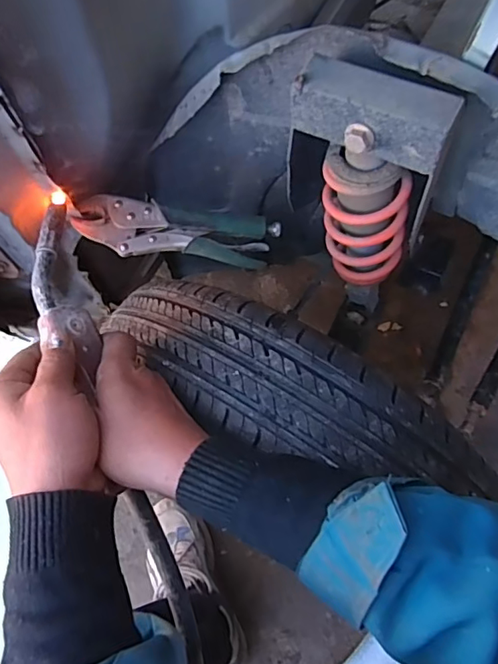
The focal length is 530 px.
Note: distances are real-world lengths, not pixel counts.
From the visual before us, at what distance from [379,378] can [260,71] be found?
1.021 feet

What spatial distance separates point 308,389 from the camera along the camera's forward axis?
418 millimetres

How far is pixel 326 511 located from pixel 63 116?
0.36 m

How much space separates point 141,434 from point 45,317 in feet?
0.44

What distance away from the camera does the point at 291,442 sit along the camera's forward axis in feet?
1.33

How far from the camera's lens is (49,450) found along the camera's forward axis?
13.12 inches

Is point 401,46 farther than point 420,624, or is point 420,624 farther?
point 401,46

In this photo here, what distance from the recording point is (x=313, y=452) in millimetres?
405

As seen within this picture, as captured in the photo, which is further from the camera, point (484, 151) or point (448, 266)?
point (448, 266)

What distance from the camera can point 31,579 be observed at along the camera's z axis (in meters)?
0.31

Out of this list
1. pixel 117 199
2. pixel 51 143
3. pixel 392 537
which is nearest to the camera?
pixel 392 537

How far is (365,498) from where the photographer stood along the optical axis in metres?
0.33

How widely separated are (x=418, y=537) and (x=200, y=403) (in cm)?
19.4

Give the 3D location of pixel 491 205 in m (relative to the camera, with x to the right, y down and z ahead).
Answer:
(0.227, -0.119, 0.492)

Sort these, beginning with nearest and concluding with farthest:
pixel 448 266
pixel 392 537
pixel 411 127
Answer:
1. pixel 392 537
2. pixel 411 127
3. pixel 448 266

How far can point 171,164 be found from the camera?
636 mm

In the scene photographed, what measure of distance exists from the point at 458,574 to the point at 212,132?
496 millimetres

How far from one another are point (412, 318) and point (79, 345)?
71.1cm

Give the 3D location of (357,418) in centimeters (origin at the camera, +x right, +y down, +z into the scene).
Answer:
(8.5, 6.8, 41.3)

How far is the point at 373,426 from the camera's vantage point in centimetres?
41.2

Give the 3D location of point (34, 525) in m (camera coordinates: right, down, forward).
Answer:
(-0.131, 0.118, 0.320)

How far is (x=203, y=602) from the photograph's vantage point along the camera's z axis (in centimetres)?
70.0

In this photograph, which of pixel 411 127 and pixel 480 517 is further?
pixel 411 127
